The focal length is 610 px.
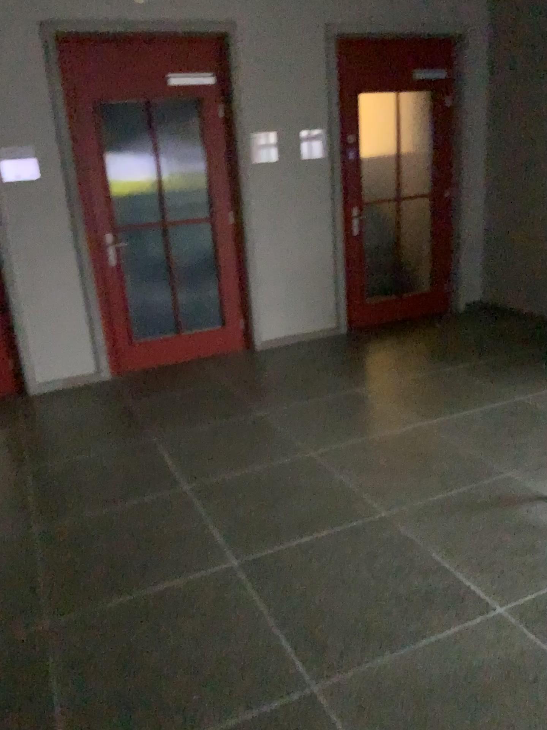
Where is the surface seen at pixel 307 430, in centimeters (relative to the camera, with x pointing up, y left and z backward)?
(-42, -20, -351)

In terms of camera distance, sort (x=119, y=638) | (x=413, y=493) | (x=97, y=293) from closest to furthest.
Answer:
(x=119, y=638) → (x=413, y=493) → (x=97, y=293)

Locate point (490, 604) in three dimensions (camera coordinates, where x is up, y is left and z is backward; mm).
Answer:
(-820, -722, -2025)

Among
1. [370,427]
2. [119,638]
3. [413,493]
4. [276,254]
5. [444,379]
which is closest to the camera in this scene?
[119,638]

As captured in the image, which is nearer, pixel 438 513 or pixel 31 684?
pixel 31 684

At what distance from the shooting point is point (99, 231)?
450 centimetres

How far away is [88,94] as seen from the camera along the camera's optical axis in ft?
13.9

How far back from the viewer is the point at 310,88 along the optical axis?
4883mm

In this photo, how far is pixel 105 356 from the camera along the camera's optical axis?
15.4 feet

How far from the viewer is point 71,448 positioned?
3518mm

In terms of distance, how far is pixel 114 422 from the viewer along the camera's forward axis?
3836 millimetres

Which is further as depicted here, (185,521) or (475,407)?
(475,407)

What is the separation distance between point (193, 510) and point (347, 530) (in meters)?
0.70

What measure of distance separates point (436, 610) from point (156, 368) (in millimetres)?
3232

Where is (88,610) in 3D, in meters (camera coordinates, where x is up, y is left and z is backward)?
(-0.89, 0.65, -2.14)

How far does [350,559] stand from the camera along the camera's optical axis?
7.65 ft

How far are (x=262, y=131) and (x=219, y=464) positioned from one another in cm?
281

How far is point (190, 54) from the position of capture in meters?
4.45

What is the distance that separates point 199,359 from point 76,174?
165 centimetres

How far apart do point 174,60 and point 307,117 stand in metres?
1.14

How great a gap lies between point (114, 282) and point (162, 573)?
2.82 meters

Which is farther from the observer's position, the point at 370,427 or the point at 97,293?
the point at 97,293

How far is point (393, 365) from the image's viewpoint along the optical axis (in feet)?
14.8
